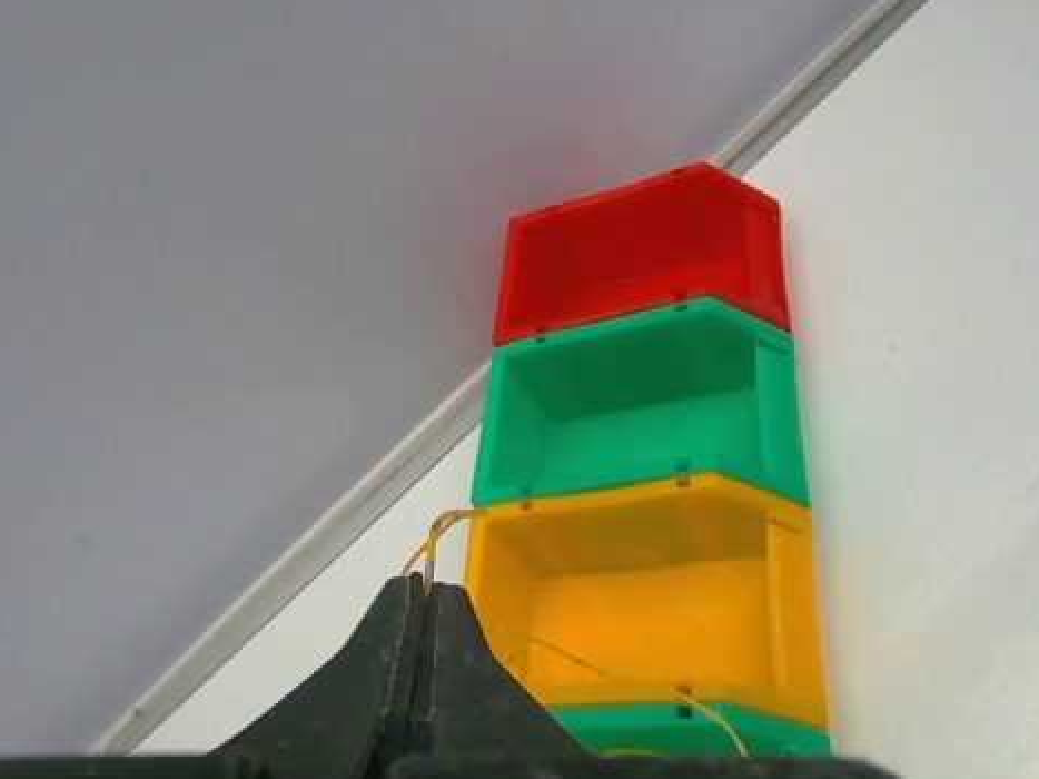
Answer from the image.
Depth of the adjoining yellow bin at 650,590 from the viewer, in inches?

20.0 inches

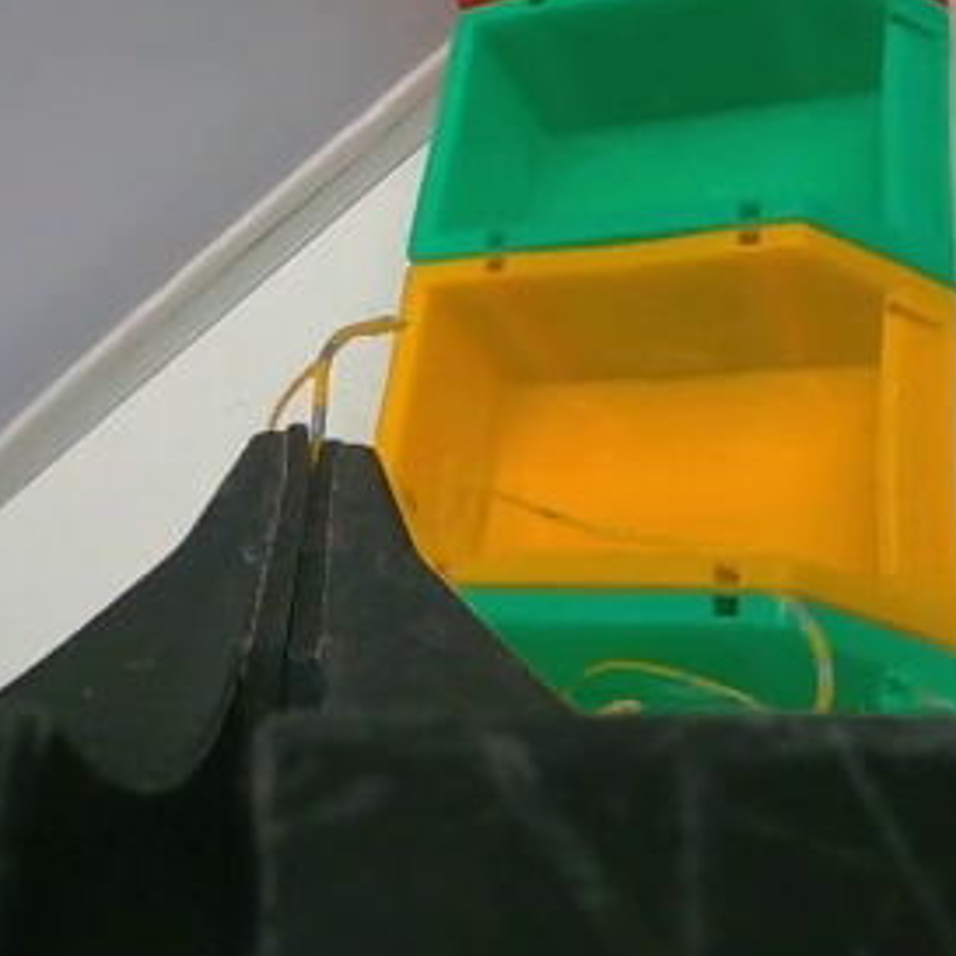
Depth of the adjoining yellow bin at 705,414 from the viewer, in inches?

19.3 inches

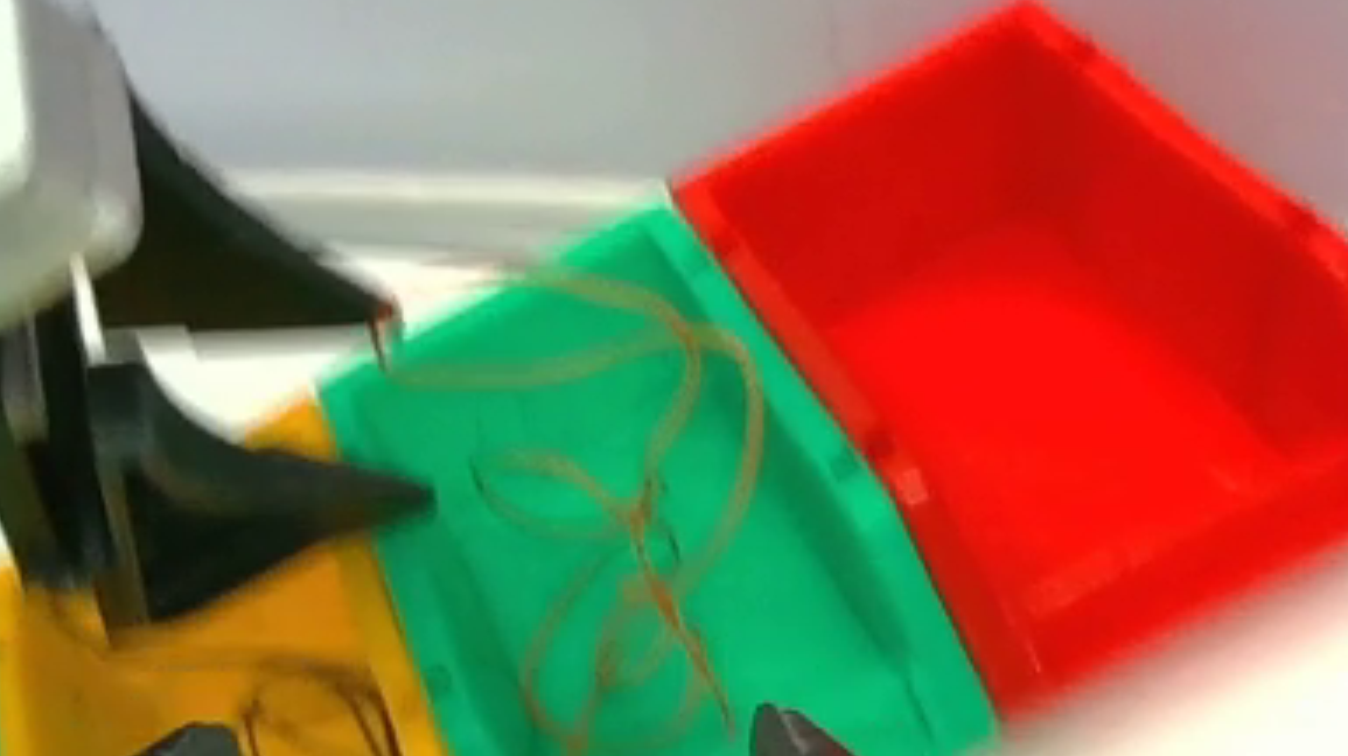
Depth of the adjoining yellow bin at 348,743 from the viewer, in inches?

17.0 inches

